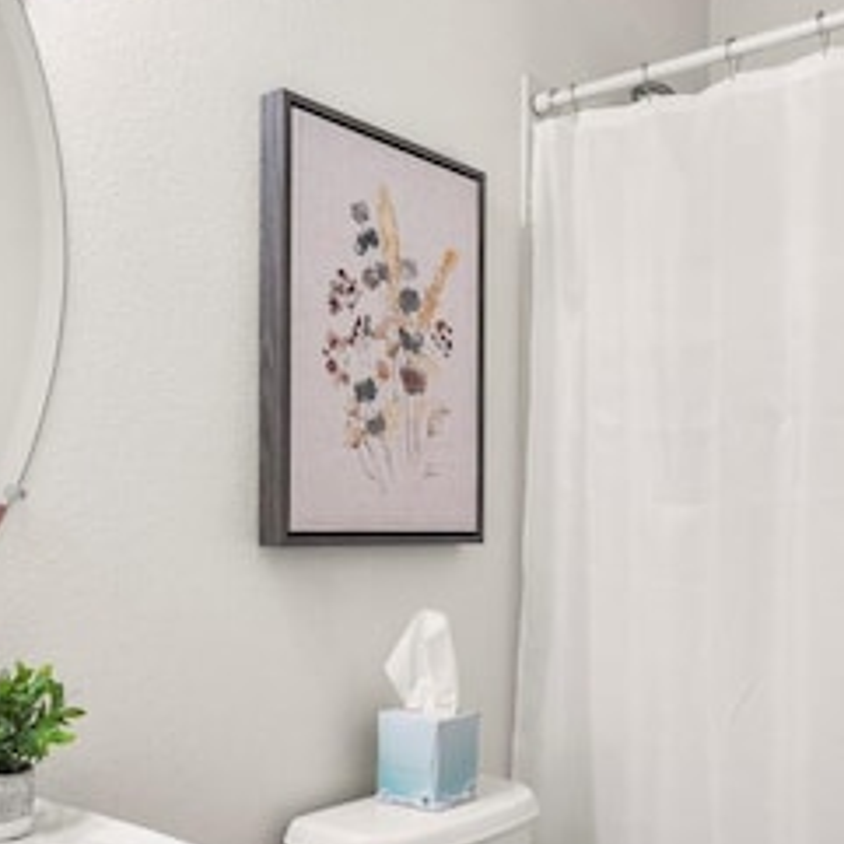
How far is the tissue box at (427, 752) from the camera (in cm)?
162.2
